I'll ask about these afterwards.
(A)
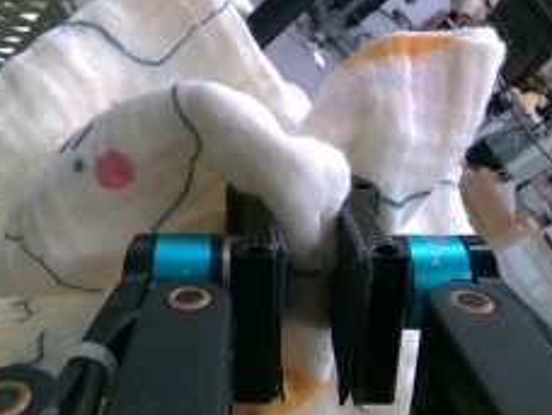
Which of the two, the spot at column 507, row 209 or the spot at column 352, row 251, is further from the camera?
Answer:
the spot at column 507, row 209
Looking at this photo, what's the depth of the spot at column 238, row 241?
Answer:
around 8.3 cm
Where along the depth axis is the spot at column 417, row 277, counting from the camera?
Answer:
around 8.1 cm
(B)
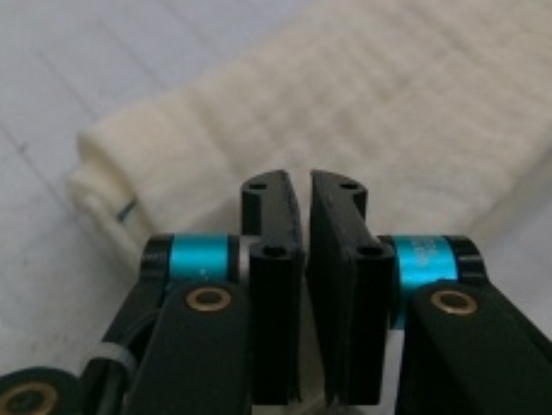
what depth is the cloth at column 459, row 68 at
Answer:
around 14.8 cm
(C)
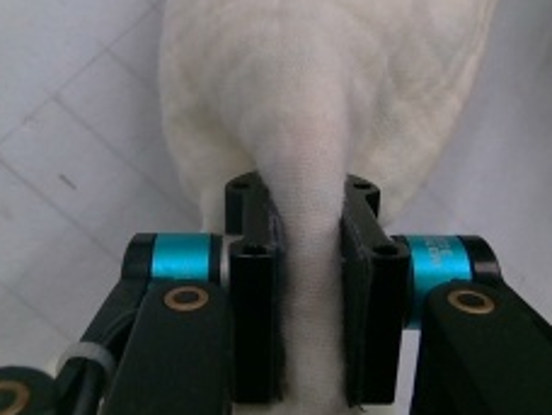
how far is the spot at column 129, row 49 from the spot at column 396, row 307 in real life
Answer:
around 9.7 cm
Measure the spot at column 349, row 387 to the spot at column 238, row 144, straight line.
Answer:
around 4.7 cm
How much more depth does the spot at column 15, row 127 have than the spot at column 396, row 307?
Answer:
around 3.8 cm
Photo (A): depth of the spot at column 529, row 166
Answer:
around 378.5 cm
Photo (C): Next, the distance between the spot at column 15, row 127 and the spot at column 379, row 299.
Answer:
around 8.9 cm
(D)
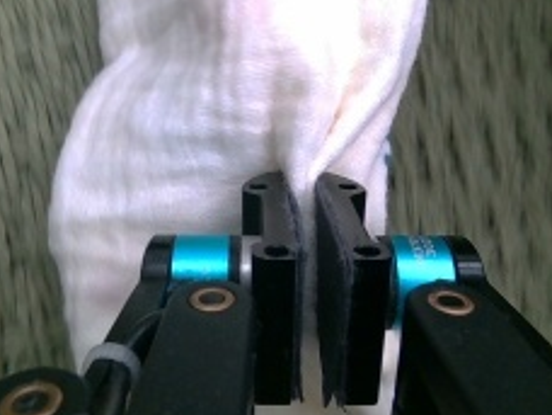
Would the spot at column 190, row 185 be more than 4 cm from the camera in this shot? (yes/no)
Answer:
yes
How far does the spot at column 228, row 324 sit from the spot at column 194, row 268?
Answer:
around 1.6 cm
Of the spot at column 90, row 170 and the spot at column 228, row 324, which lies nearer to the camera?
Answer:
the spot at column 228, row 324
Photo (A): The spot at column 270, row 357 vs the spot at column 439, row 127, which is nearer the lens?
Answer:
the spot at column 270, row 357
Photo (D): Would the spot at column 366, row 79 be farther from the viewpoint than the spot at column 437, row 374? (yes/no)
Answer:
yes
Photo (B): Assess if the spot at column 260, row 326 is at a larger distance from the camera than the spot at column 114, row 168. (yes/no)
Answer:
no
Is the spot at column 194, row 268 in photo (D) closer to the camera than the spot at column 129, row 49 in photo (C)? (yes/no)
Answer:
yes
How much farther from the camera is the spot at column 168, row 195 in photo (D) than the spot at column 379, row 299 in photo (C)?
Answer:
2.1 cm
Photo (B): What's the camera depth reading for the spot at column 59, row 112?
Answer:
around 13.1 cm
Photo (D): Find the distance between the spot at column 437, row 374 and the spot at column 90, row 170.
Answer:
around 6.9 cm
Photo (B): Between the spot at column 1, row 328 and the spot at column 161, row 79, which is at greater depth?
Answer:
the spot at column 161, row 79
